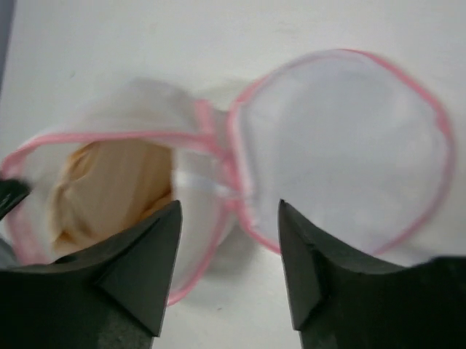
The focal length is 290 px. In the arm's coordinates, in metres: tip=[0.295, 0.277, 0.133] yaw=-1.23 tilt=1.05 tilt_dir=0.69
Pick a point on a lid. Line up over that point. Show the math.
Lid: pixel (342, 145)
Spot straight below the gripper: (303, 203)
Error right in the image ≈ 0.034 m
Error up in the image ≈ 0.048 m
Image right, in the arm's axes = (cos(yaw), sin(yaw)) = (cos(-1.23), sin(-1.23)) = (0.334, -0.942)
Image up, in the arm's axes = (-sin(yaw), cos(yaw)) = (0.942, 0.334)
Move = error right · image right + error up · image up = 0.034 · (0.334, -0.942) + 0.048 · (0.942, 0.334) = (0.057, -0.016) m
Goal = tip + move = (0.295, 0.277) + (0.057, -0.016) = (0.352, 0.261) m
Length of the move = √(0.057² + (-0.016)²) = 0.059 m
Lined up already (within 0.02 m)? 0.059 ≥ 0.02, so no
